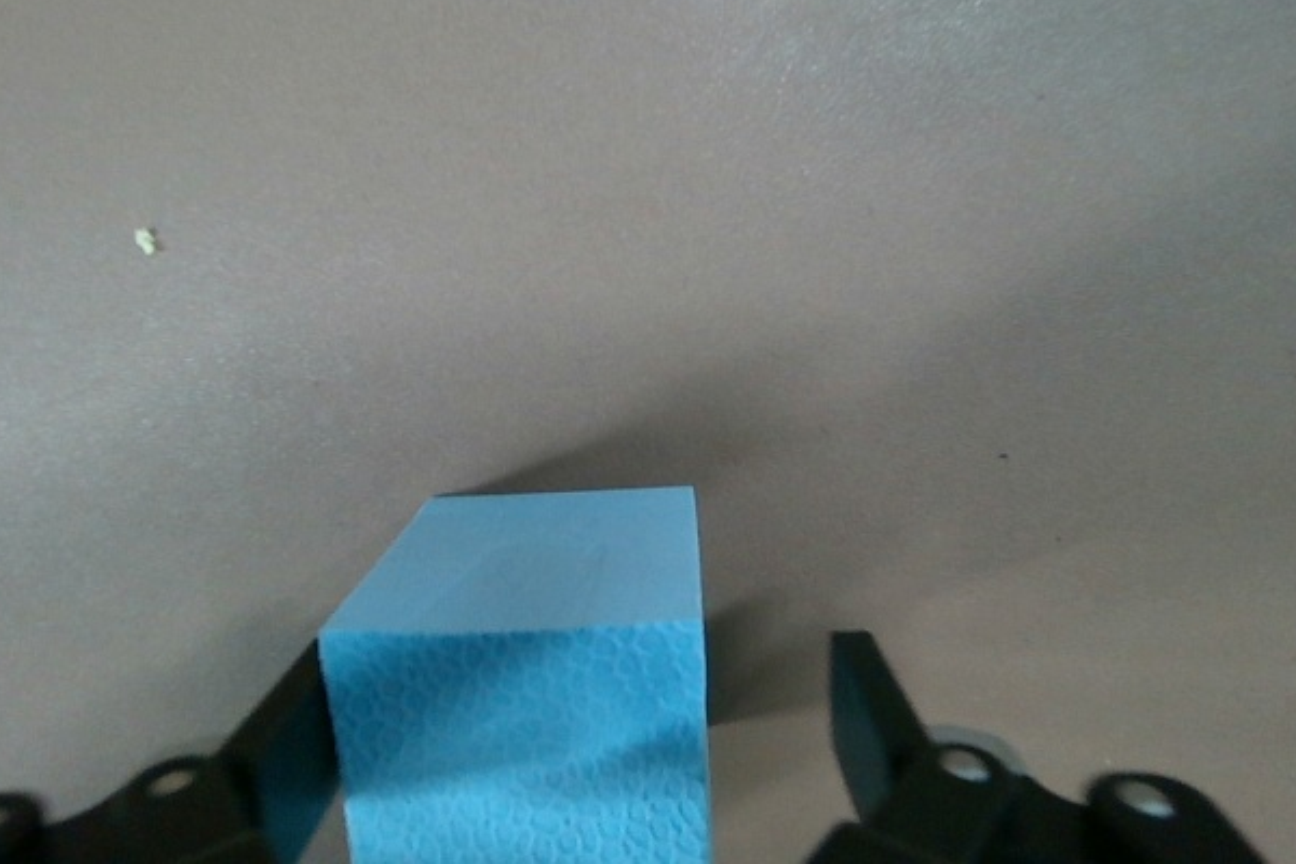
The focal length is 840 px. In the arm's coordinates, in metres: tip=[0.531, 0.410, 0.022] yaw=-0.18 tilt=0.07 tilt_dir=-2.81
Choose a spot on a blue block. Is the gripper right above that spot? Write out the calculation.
Blue block: at (521, 690)
Spot straight below the gripper: (596, 653)
Gap right in the picture ~ -0.006 m
Gap up in the picture ~ 0.016 m (measured in the arm's xy plane; from this camera angle, the point appears below the landing spot)
Picture right, in the arm's axes = (cos(yaw), sin(yaw)) = (cos(-0.18), sin(-0.18)) = (0.984, -0.179)
Picture up, in the arm's axes = (-sin(yaw), cos(yaw)) = (0.179, 0.984)
Move = gap right * picture right + gap up * picture up = -0.006 * (0.984, -0.179) + 0.016 * (0.179, 0.984) = (-0.003, 0.017) m
New position = tip + move = (0.531, 0.410) + (-0.003, 0.017) = (0.528, 0.427) m
Length of the move = sqrt((-0.003)**2 + 0.017**2) = 0.017 m
Lined up (within 0.02 m)? 0.017 < 0.02, so yes
